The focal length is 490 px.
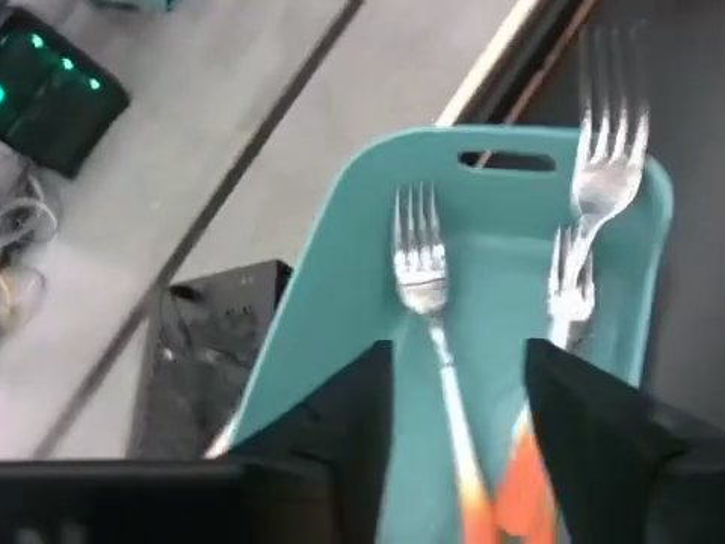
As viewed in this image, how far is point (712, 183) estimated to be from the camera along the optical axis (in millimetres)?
226

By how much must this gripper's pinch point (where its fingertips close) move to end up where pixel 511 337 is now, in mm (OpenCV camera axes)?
(54, 13, 134)

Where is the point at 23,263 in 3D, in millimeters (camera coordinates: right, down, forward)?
(-1397, -34, 2172)

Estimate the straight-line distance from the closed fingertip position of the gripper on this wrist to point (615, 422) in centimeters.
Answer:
4.6

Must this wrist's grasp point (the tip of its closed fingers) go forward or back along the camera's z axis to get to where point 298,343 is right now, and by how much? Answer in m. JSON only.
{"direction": "forward", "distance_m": 0.120}

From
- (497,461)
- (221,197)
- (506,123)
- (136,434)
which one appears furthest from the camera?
(221,197)

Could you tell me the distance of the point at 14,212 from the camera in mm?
2288

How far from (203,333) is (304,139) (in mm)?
1072

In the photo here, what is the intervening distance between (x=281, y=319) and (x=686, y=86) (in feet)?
0.813

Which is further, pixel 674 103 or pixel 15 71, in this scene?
pixel 15 71

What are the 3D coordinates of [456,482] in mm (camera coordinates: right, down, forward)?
(44, 99, 224)

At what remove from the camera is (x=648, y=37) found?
27.3 centimetres

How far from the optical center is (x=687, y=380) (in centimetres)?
20.1

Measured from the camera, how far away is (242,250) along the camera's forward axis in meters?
1.600

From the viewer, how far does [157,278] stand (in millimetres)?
1742

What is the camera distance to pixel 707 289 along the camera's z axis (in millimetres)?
210

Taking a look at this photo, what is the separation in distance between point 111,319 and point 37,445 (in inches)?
18.26

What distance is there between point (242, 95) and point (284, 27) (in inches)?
12.66

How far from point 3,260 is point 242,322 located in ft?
6.732

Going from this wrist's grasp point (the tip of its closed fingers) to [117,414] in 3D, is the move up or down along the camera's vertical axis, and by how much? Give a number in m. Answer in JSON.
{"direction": "down", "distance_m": 0.426}

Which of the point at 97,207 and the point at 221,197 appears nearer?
the point at 221,197

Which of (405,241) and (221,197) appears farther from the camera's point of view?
(221,197)

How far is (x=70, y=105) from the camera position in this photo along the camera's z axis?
216.0 cm

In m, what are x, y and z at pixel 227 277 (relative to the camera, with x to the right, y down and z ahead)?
(-0.196, 0.008, 0.744)

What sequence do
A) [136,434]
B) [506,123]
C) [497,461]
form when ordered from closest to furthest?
[497,461] < [506,123] < [136,434]

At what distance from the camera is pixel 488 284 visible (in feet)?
0.841

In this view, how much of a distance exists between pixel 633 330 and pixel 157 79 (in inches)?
95.63
